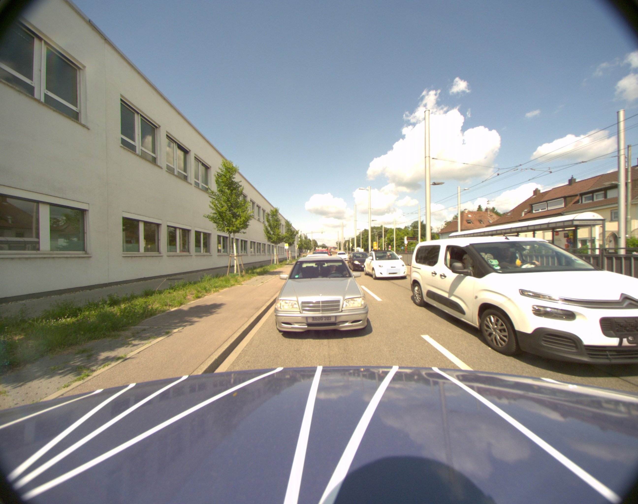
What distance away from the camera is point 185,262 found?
46.1 ft

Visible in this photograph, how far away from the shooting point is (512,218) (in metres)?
37.6

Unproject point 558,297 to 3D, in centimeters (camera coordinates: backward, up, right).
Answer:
(-278, -54, 296)

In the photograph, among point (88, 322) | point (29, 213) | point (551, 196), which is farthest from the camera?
point (551, 196)

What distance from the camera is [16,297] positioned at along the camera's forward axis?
6.23 meters

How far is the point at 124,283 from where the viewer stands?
381 inches

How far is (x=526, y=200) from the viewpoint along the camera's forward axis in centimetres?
3836

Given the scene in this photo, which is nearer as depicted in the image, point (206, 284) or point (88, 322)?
point (88, 322)

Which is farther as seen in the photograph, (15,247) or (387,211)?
(387,211)

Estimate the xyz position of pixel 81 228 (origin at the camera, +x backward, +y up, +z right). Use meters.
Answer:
(-8.03, 0.94, -8.57)

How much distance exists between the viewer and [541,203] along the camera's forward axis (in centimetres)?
3274

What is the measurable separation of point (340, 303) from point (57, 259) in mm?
9394

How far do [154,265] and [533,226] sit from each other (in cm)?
2369

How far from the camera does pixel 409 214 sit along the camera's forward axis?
2606 centimetres

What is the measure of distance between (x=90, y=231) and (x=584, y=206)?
4429 centimetres

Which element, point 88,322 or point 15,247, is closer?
point 88,322

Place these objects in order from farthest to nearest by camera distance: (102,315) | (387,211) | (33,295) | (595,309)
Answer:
(387,211) > (33,295) > (102,315) > (595,309)

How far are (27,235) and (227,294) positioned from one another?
7.83 metres

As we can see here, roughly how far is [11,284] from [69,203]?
290 centimetres

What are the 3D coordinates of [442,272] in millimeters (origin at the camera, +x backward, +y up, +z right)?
(-4632, -375, 2537)

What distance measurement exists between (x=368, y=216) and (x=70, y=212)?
77.3 ft

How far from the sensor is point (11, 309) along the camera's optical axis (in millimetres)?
6044

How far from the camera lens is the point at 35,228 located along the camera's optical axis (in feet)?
22.2
